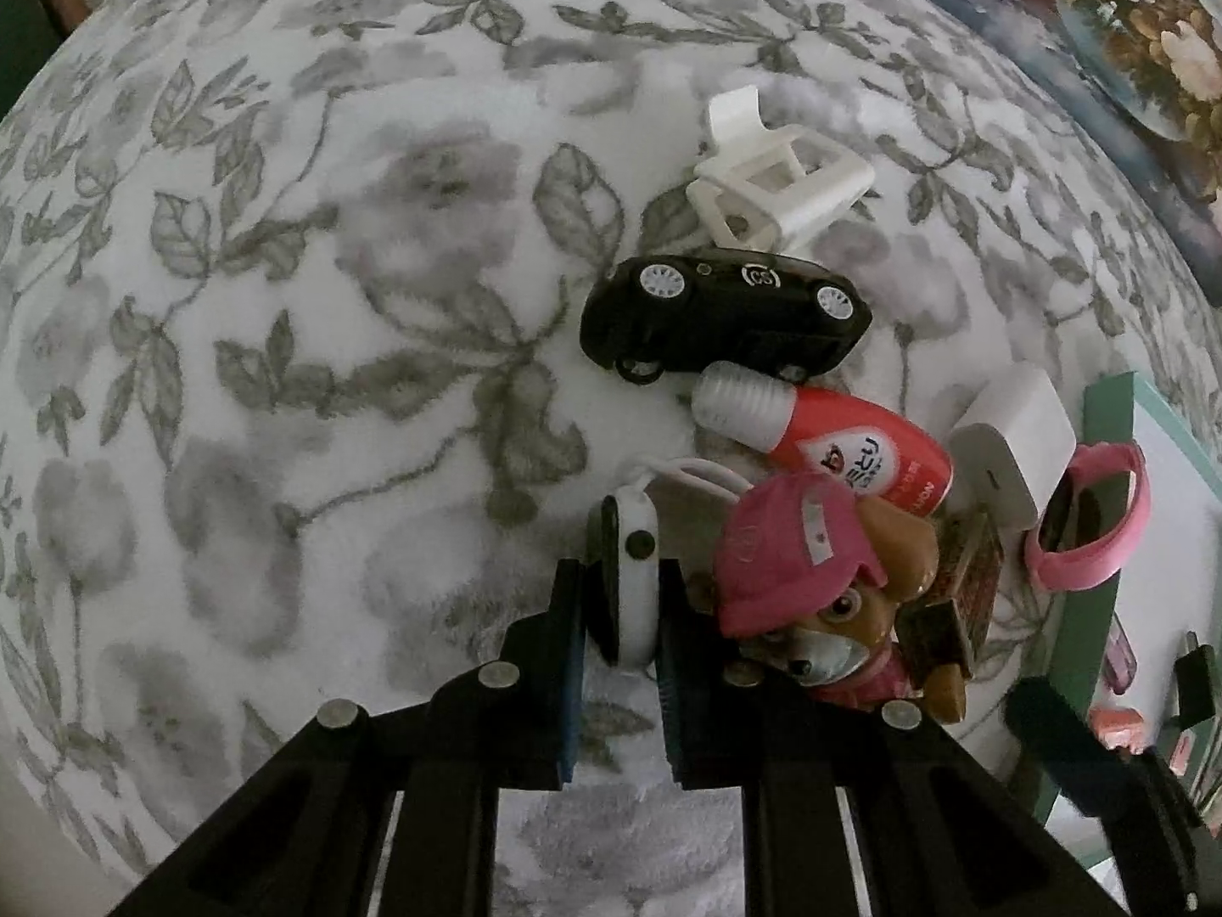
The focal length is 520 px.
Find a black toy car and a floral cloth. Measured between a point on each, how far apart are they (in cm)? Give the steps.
Black toy car: at (766, 312), depth ≈ 11.4 cm
Floral cloth: at (276, 427), depth ≈ 12.1 cm
Gap across the image ≈ 13.0 cm
Depth gap = 12.1 − 11.4 = 0.7 cm
Straight-line distance = √(gap across the image² + depth gap²) = √(13.0² + 0.7²) = 13.0 cm
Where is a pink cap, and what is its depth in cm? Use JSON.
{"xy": [794, 546], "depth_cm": 7.9}
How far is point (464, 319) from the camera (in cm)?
13.3
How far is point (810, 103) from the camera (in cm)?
16.1
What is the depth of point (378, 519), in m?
0.122
